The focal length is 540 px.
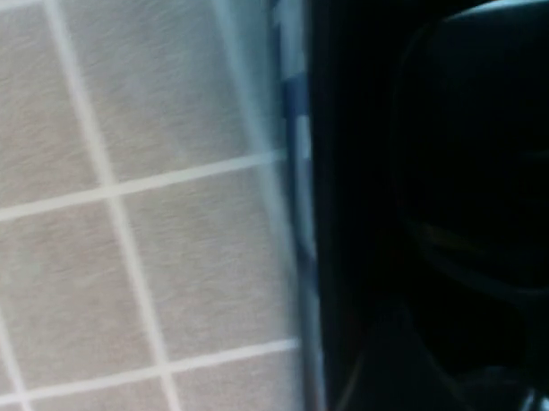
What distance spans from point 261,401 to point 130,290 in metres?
0.045

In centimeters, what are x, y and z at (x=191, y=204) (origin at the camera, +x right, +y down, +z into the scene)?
(-2.1, 0.0, 13.8)

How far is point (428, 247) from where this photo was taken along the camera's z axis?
0.135 meters

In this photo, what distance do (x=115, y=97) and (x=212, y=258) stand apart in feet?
0.154

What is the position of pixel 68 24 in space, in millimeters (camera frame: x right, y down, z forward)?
(-50, -44, 135)

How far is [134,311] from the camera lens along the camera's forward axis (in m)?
0.141

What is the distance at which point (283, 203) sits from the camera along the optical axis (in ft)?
0.451

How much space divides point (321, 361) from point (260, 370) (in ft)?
0.053

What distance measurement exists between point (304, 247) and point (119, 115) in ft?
0.187

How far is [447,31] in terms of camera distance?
0.417 feet

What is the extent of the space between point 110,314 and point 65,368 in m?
0.019

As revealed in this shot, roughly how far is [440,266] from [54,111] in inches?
4.08

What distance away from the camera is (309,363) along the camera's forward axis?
0.464ft

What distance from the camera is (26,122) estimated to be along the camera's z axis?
0.138m

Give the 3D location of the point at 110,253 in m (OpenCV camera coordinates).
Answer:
(-0.042, 0.012, 0.140)

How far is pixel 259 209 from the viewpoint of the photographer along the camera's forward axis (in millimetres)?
138

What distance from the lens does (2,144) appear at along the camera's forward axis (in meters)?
0.138

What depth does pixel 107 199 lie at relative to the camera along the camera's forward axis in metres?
0.139
